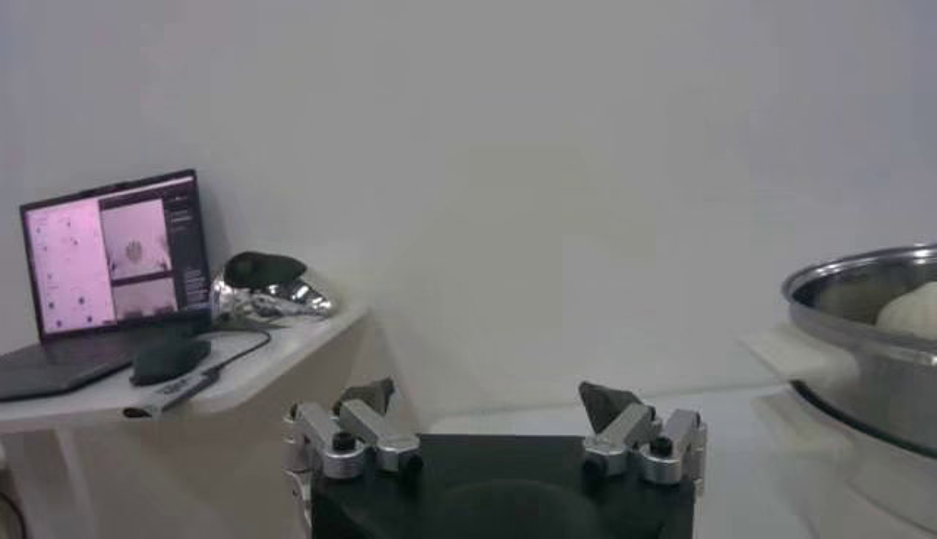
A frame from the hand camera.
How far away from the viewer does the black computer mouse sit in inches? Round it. 21
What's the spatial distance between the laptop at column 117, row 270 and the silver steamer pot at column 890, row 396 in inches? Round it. 40
